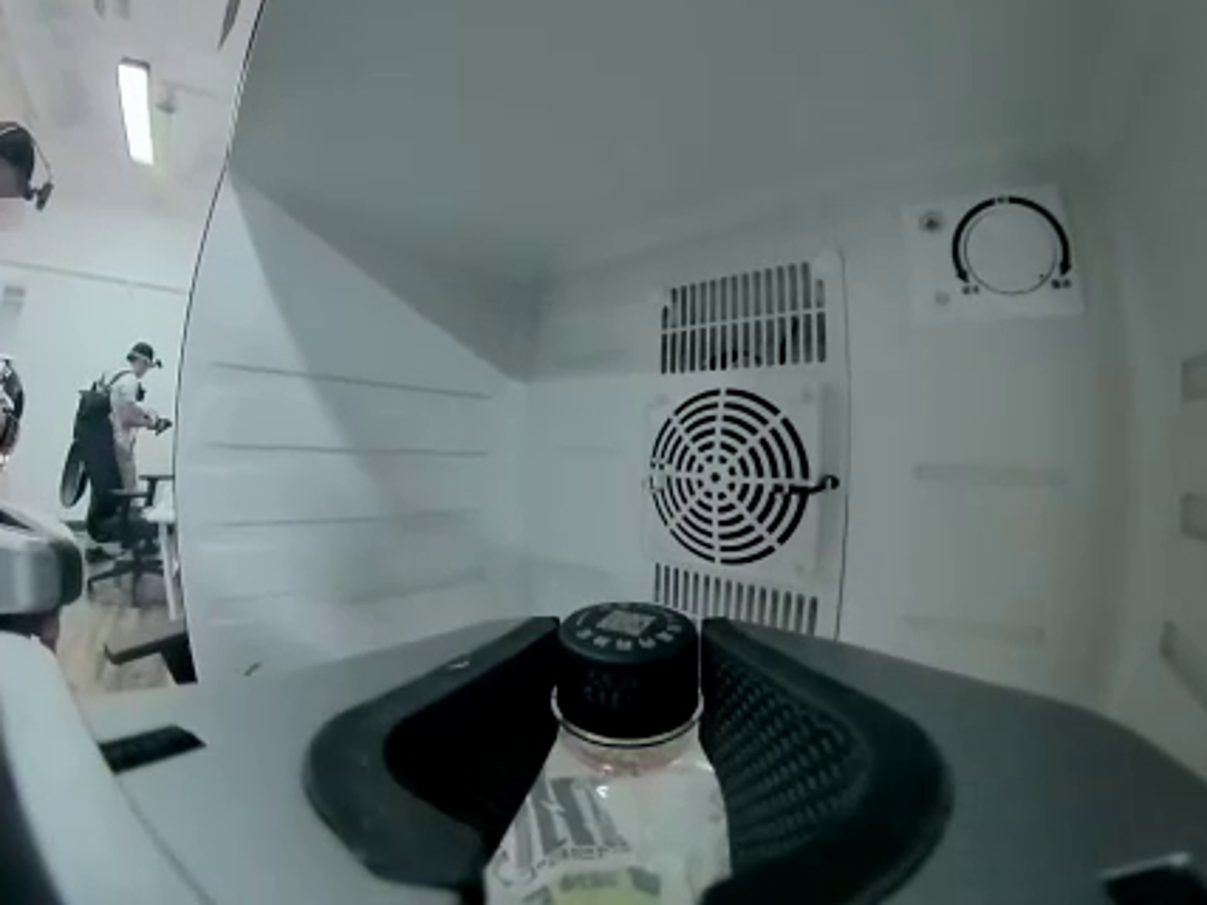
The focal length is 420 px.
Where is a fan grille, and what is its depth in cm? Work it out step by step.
Position in the image: (733, 476)
Edges: (667, 415), (789, 537)
Size in pixels = √((789 − 667)² + (537 − 415)²) = 173 px
Physical size ≈ 8.4 cm
Depth = focal length × physical size / size in pixels = 420 × 8.4 / 173 = 20.4 cm
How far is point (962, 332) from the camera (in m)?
0.144
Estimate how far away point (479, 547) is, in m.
0.286
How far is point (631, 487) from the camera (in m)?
0.244
